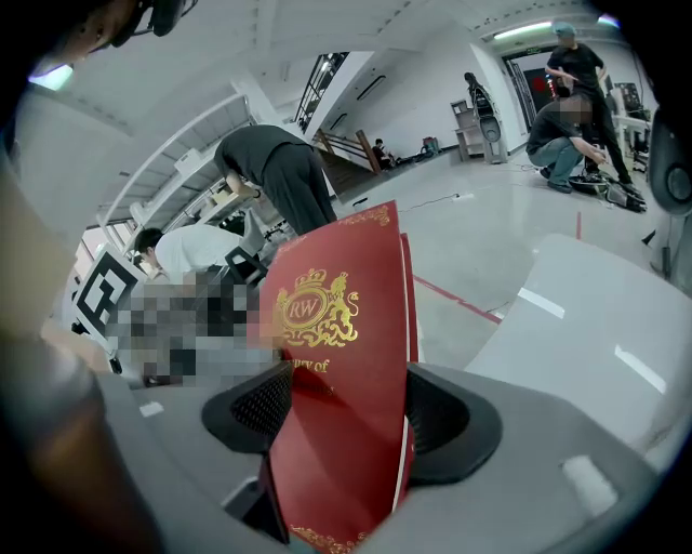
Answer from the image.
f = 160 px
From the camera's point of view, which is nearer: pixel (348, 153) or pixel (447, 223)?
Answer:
Pixel (447, 223).
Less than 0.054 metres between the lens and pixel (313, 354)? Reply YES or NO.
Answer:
NO.
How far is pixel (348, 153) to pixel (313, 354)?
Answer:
Roughly 5.55 metres.
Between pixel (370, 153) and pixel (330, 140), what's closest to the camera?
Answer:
Pixel (370, 153).
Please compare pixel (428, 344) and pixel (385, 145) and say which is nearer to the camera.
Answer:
Pixel (428, 344).
